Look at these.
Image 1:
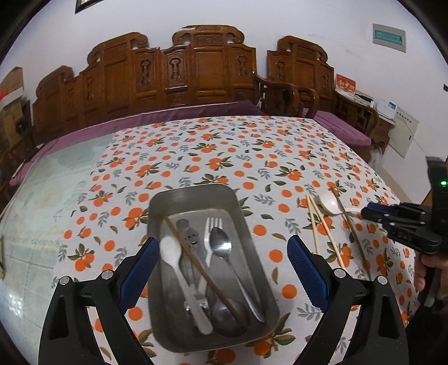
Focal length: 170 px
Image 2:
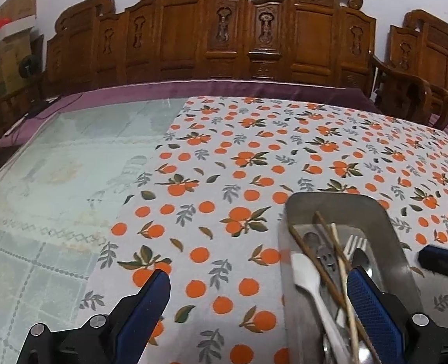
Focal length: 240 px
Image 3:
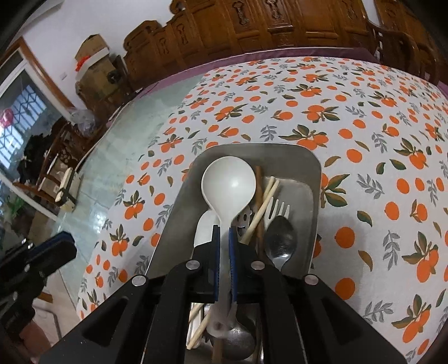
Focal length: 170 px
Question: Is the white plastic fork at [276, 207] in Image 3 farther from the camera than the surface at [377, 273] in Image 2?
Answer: no

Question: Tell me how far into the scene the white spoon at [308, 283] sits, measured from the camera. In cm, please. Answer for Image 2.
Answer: 20.1 cm

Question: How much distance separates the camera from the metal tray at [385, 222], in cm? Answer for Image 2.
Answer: 22.3 cm

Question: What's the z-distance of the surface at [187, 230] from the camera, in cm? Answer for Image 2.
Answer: 28.9 cm

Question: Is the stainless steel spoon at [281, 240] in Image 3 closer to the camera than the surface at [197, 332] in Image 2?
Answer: yes

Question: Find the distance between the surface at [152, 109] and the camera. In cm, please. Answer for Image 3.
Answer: 51.1 cm

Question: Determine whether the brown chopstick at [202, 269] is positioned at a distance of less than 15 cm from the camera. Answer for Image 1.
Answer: no

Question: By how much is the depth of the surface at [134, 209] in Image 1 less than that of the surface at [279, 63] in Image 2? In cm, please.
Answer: 84.2 cm

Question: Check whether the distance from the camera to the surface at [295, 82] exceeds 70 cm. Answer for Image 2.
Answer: yes

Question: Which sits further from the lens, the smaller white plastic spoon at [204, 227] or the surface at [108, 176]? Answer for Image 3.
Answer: the surface at [108, 176]

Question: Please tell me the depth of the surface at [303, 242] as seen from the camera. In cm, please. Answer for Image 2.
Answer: 25.6 cm

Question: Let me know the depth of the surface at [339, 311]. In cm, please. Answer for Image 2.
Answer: 18.8 cm

